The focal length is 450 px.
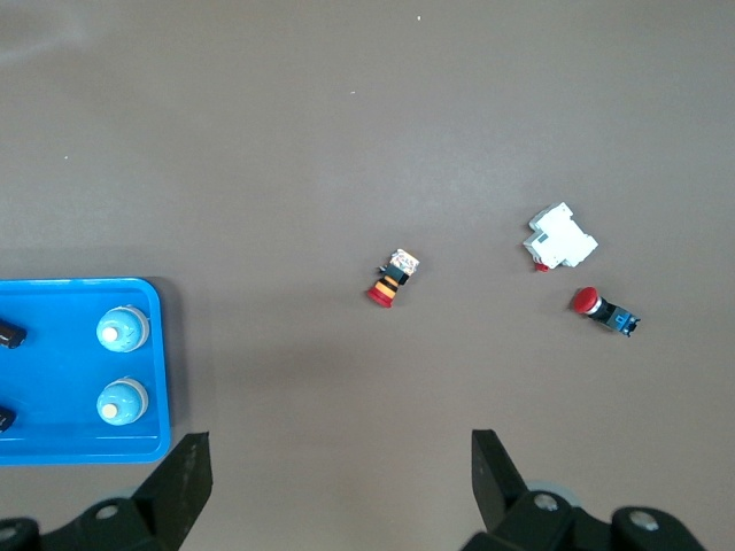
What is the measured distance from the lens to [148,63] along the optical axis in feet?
1.948

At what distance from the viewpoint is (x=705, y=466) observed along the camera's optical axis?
63.4cm

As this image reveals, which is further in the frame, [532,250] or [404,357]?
[404,357]

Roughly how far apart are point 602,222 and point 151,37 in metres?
0.658

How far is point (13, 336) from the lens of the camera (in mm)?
610

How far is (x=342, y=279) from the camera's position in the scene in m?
0.618

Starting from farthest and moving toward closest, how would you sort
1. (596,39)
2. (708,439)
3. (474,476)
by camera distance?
1. (708,439)
2. (596,39)
3. (474,476)

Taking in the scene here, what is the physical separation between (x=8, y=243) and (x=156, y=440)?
35.0 centimetres

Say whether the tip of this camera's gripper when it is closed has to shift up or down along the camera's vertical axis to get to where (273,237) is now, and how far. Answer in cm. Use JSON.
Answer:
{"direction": "up", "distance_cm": 11.5}

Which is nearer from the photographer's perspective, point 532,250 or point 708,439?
point 532,250

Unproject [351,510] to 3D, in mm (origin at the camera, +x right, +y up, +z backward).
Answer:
(-27, -346, -656)

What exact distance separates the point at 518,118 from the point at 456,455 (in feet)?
1.569

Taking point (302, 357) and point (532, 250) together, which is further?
point (302, 357)

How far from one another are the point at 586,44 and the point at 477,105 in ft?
0.527

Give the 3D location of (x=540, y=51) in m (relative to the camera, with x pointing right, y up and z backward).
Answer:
(0.224, 0.298, -0.579)

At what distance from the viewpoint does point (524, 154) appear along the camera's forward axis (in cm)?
59.4

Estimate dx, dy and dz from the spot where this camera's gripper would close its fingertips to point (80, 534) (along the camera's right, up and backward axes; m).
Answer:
(-0.053, 0.003, 0.067)

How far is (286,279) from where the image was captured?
24.40 inches

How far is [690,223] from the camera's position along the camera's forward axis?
0.598 meters

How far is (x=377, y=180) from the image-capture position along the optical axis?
1.978 ft

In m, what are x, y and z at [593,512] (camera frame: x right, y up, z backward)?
(0.328, -0.346, -0.647)

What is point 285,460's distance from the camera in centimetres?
65.1

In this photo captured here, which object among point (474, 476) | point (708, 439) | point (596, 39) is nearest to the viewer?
point (474, 476)

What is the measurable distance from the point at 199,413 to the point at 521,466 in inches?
18.76

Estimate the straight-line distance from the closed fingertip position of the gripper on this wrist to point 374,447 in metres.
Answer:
0.516

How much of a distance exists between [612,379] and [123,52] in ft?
2.661

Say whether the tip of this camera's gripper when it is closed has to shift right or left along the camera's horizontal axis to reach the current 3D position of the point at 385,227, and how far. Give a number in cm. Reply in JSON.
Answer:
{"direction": "right", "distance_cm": 3.2}
